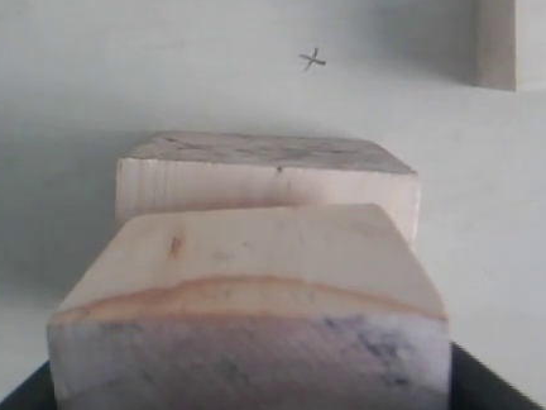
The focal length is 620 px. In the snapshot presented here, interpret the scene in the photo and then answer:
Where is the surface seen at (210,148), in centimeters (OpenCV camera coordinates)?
(-1.9, -1.7, 19.2)

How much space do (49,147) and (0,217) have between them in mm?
36

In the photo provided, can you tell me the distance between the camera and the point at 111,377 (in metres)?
0.089

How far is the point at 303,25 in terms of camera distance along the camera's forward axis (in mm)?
230

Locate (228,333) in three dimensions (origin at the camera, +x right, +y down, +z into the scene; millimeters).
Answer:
(-6, 18, 88)

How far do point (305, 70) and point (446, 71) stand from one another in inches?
2.02

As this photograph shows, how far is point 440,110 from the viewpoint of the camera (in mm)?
235

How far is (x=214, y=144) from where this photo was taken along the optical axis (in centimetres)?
20.3

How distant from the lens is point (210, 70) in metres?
0.233

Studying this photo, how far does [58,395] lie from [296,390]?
0.115ft

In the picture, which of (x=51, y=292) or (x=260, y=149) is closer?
(x=260, y=149)

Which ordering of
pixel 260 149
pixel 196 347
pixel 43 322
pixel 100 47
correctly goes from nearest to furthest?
1. pixel 196 347
2. pixel 260 149
3. pixel 100 47
4. pixel 43 322

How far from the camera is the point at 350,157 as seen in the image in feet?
0.619

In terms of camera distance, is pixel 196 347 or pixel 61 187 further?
pixel 61 187

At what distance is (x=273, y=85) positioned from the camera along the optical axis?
0.768ft

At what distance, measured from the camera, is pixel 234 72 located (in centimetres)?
23.3

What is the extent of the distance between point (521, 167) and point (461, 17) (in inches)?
2.34

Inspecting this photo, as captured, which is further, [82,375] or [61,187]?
[61,187]

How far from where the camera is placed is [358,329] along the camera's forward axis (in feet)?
0.288

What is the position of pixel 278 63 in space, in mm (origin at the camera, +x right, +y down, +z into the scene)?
(2, -52, 233)

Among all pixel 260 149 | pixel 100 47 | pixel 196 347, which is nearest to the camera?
pixel 196 347

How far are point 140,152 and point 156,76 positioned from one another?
0.066m

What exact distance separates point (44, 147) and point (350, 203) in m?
0.136
